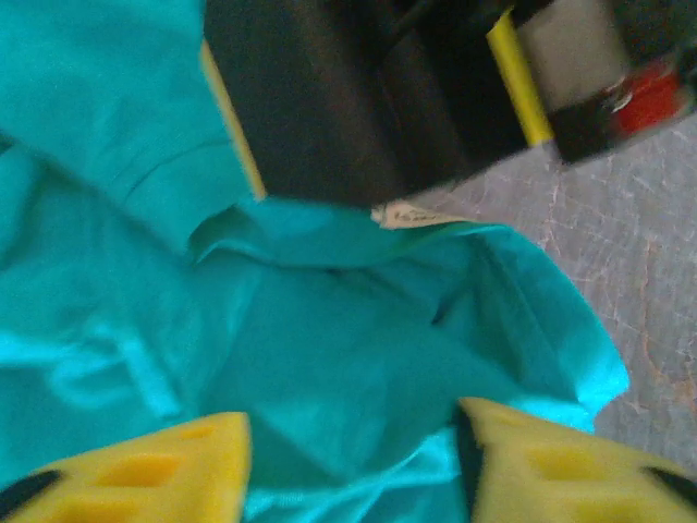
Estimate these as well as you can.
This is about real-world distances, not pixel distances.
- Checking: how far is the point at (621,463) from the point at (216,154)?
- About 10.9 cm.
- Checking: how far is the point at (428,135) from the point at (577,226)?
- About 16.3 cm.
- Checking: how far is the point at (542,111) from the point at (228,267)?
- About 9.4 cm.
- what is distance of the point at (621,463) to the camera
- I'd say 6.3 cm.
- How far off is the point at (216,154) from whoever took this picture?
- The depth is 11.5 cm.
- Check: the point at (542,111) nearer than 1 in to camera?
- no
